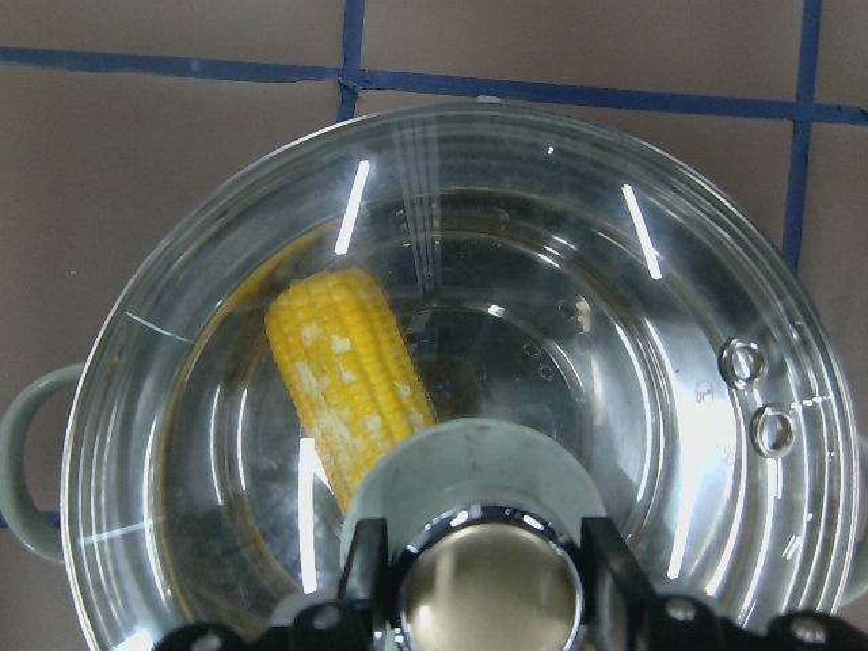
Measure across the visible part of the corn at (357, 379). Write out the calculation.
Physical size ~ 4.7 cm
Opposite edges: (296, 406), (410, 358)
Apparent size = sqrt((410 - 296)**2 + (406 - 358)**2) = 124 px
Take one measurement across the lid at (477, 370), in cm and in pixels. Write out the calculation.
Physical size ~ 22.5 cm
Opposite edges: (82, 383), (833, 359)
Apparent size = sqrt((833 - 82)**2 + (383 - 359)**2) = 751 px
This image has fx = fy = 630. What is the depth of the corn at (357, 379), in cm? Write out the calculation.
Depth = focal length * physical size / apparent size = 630 * 4.7 / 124 = 23.9 cm
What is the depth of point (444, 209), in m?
0.221
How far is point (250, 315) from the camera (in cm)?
21.9
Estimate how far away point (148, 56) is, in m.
0.316
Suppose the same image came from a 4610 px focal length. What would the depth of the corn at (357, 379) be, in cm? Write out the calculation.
Depth = focal length * physical size / apparent size = 4610 * 4.7 / 124 = 174.7 cm
